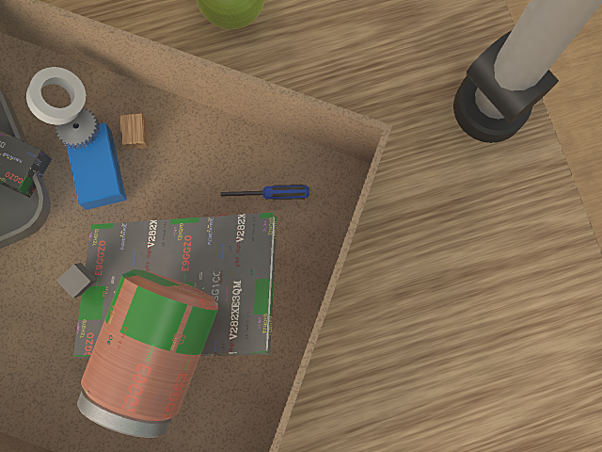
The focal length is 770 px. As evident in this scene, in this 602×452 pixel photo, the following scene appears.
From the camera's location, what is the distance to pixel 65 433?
77.8 centimetres

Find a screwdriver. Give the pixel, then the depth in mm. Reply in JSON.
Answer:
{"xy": [277, 192], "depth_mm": 814}

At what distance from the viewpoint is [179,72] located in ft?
2.537

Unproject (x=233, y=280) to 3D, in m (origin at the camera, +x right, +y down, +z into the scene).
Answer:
(-0.061, 0.049, 0.701)

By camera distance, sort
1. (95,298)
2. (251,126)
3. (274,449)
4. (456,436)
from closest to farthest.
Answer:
(274,449), (95,298), (456,436), (251,126)

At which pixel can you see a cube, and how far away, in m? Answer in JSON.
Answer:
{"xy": [76, 280], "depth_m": 0.721}

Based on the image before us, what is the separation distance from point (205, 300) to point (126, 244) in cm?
13.9

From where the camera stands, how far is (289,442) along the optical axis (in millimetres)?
781

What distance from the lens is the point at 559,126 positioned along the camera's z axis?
1.780 m

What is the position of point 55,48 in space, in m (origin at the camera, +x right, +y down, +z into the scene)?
(-0.265, -0.191, 0.845)

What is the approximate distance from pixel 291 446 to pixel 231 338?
16.5 centimetres

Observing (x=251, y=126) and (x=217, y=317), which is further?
(x=251, y=126)

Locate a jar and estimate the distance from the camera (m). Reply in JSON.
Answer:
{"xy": [146, 354], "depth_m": 0.625}

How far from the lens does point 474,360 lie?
799 millimetres

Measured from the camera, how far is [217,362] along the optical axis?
31.22 inches

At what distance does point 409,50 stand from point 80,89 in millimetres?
357

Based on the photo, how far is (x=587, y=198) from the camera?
68.81 inches

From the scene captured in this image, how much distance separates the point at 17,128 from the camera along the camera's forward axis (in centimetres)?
81.6

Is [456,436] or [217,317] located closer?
[217,317]

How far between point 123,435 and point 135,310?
211 mm
